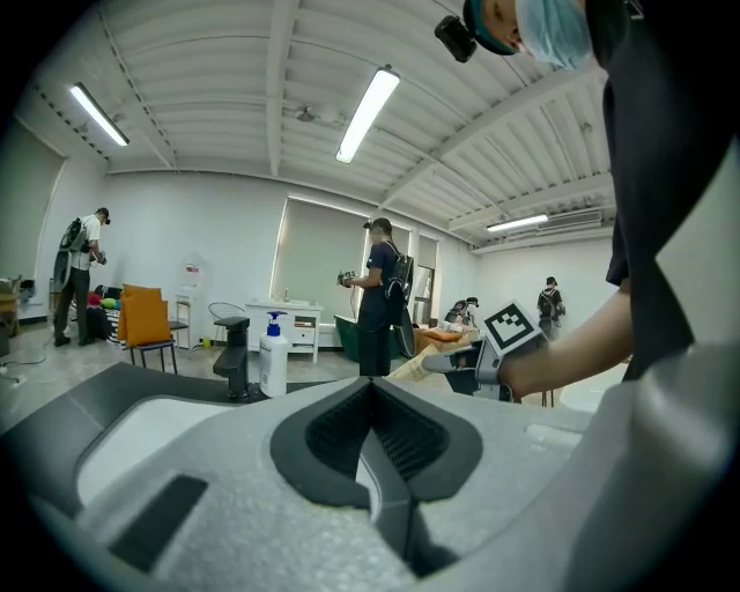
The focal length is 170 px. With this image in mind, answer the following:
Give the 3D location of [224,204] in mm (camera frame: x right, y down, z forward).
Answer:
(-2304, -1419, 2099)

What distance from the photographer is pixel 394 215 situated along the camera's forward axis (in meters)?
3.44

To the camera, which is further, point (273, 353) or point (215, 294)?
point (215, 294)

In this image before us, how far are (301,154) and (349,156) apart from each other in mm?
920

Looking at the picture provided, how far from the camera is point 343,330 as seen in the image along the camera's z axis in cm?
249.5

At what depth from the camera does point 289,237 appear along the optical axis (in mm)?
2672

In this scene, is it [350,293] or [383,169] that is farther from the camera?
[350,293]

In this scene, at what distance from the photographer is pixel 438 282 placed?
406.0 centimetres

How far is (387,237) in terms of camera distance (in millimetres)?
1529

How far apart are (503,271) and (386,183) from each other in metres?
3.64

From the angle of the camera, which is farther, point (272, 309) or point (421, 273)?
point (421, 273)

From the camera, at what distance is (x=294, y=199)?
104.58 inches

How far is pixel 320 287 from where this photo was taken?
2.91 meters

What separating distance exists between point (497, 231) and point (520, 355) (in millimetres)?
4715

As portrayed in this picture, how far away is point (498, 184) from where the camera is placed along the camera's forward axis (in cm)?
209.0

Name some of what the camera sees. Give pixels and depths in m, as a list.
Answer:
- bottle (274, 357): 0.345 m
- packet (407, 369): 0.316 m
- faucet (237, 357): 0.271 m

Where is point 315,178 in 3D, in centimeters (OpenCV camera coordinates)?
(-91.8, -189.6, 249.7)

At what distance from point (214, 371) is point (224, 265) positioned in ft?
9.24
